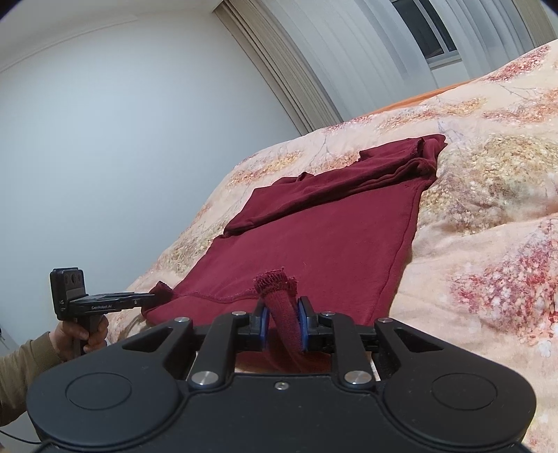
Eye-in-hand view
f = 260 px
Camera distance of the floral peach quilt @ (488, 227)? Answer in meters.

0.195

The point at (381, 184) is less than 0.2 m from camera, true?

No.

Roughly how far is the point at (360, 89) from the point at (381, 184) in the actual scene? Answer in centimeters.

251.9

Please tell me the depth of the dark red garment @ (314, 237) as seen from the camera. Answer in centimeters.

33.1

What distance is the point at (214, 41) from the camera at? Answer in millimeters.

2109

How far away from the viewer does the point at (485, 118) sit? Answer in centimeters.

31.4

